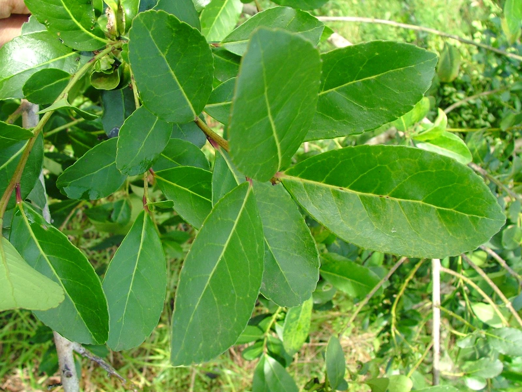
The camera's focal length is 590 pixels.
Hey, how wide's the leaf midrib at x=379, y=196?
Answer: 0.1cm
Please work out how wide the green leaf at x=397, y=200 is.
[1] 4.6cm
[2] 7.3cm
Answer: 1
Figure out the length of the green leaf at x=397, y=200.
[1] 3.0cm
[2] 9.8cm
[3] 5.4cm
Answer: 2
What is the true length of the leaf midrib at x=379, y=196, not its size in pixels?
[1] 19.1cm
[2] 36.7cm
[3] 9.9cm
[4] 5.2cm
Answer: 3
